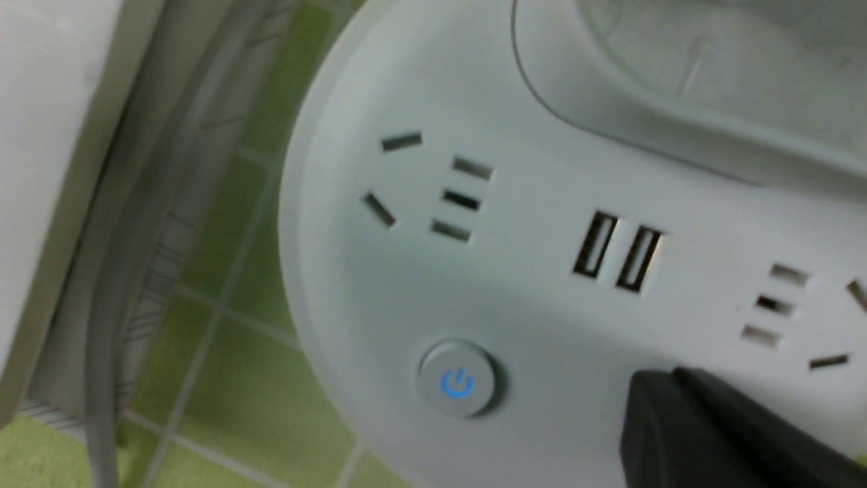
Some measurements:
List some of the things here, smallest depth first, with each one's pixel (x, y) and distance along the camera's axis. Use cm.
white power strip: [477, 280], 11.8 cm
grey cable: [124, 266], 14.4 cm

